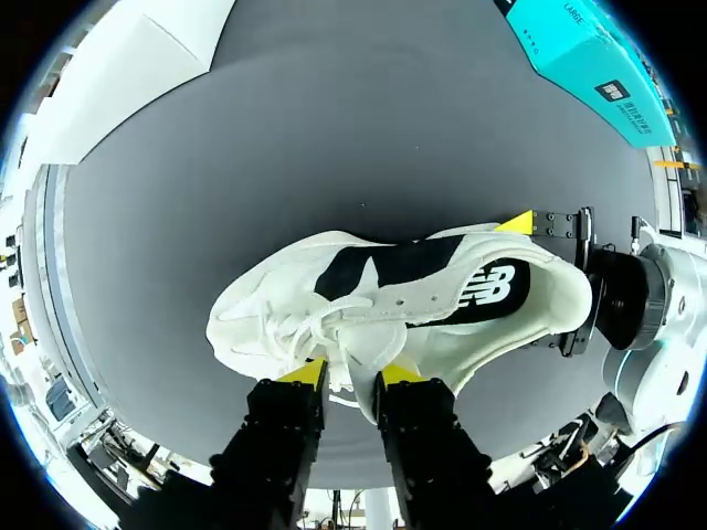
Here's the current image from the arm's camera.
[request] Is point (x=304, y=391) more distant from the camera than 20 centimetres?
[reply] no
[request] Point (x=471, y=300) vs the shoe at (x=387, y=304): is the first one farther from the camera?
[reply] yes
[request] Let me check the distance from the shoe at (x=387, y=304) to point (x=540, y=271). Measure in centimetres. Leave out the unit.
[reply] 13.3
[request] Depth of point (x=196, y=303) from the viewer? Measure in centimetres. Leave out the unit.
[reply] 20.9
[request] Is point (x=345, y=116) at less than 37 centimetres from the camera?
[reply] yes
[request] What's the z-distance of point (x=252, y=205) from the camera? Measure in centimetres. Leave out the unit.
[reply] 18.8
